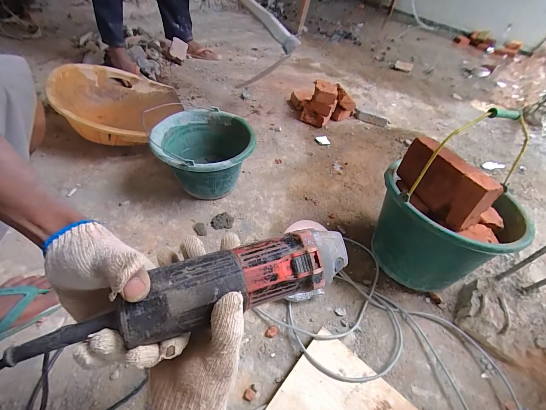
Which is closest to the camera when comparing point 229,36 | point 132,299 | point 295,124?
point 132,299

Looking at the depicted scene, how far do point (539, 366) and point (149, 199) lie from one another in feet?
3.070

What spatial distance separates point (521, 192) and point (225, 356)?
3.667 ft

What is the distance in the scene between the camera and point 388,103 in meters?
1.252

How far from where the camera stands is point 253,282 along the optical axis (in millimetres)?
246

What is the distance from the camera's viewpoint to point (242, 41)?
1.418m

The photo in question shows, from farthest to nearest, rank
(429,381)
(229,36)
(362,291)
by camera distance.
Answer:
(229,36) > (362,291) > (429,381)

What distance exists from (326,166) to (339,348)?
22.35 inches

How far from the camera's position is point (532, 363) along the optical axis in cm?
53.1

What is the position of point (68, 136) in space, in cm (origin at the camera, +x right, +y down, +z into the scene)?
(-63.4, -21.1, 83.2)

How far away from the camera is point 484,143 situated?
1103mm

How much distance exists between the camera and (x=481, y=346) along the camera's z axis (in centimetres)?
56.5

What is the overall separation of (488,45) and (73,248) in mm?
2472

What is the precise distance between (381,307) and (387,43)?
1592 mm

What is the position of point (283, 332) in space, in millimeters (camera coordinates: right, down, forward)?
(22, 266, 563)

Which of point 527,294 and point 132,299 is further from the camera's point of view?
point 527,294

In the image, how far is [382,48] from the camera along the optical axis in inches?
62.58

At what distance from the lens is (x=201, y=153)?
78.1 cm

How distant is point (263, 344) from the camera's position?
0.548 m

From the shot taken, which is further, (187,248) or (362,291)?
(362,291)

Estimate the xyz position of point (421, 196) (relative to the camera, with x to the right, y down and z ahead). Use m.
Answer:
(0.301, -0.017, 0.546)

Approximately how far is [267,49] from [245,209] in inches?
40.27

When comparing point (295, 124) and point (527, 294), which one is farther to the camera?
point (295, 124)
